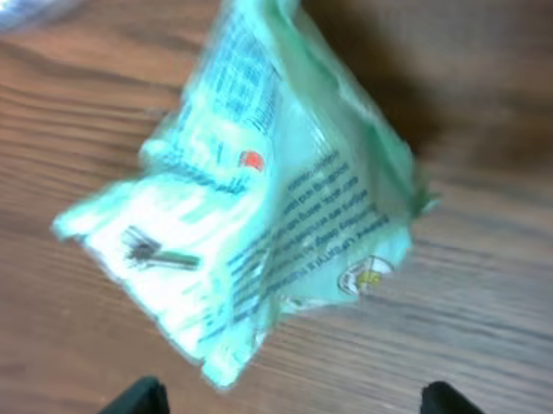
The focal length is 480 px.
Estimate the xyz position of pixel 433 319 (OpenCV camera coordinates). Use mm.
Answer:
(46, 33, 138)

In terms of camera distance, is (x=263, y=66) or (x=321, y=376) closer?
(x=263, y=66)

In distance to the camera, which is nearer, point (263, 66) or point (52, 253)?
point (263, 66)

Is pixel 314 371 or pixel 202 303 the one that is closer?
pixel 202 303

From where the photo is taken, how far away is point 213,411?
7.79 inches

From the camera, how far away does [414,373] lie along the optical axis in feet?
0.49

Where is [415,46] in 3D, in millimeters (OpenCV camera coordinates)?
(33, -37, 112)

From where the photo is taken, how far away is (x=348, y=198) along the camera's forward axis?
0.10m

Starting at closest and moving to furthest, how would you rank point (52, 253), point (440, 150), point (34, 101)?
point (440, 150), point (34, 101), point (52, 253)

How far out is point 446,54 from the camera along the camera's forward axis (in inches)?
4.33

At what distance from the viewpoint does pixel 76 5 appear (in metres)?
0.15

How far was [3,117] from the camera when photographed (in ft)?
0.59

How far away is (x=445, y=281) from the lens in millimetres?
132

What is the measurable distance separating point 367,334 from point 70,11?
0.13 metres

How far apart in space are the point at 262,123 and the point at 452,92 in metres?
0.05

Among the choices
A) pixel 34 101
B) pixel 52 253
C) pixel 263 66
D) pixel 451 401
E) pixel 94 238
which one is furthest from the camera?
pixel 52 253

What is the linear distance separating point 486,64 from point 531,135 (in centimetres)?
2.0

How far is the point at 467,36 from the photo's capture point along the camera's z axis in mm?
107

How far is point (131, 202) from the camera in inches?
5.39

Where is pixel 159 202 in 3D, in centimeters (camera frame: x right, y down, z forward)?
(-3.1, -0.1, 13.2)

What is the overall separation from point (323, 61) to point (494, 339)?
0.299 feet

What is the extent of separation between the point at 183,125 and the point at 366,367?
0.10 metres

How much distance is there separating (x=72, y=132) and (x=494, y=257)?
0.460ft
